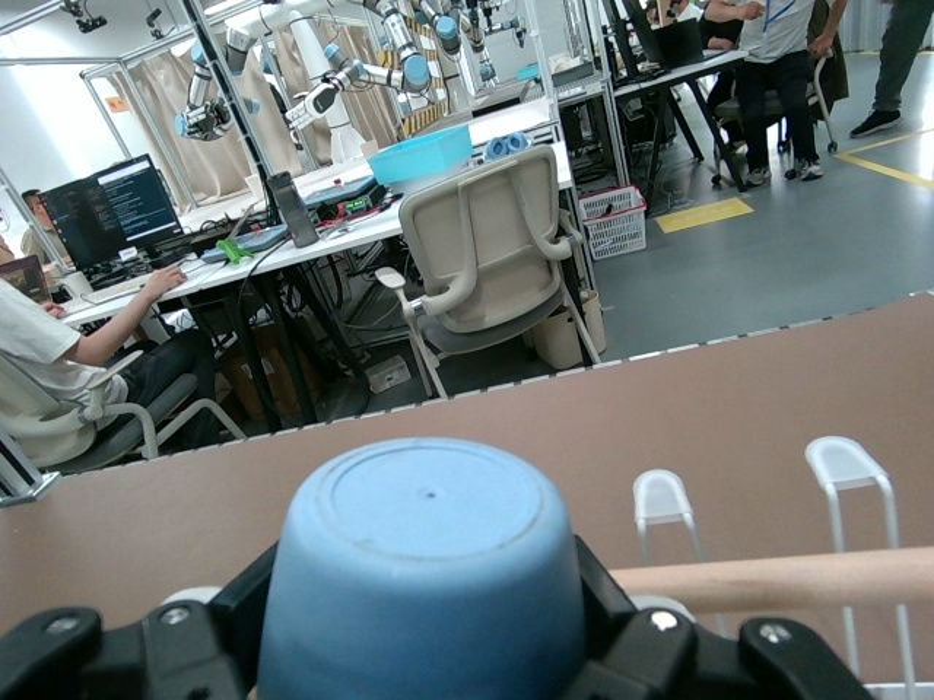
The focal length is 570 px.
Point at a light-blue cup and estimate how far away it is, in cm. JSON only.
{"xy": [426, 576], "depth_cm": 9.7}
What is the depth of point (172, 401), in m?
1.890
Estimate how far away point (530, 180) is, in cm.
141.7
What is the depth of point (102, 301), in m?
1.991
